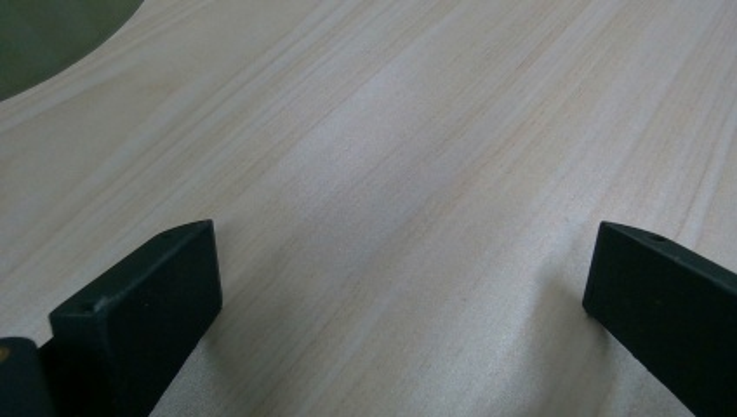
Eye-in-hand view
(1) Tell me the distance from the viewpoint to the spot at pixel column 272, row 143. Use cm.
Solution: 12.0
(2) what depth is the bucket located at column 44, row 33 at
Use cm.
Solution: 13.2
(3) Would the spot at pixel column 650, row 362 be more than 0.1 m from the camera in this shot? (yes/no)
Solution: No.
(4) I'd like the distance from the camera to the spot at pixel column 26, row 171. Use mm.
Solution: 115
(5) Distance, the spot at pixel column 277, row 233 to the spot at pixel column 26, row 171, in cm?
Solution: 8.2
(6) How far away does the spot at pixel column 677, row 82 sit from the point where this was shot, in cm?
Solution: 13.2
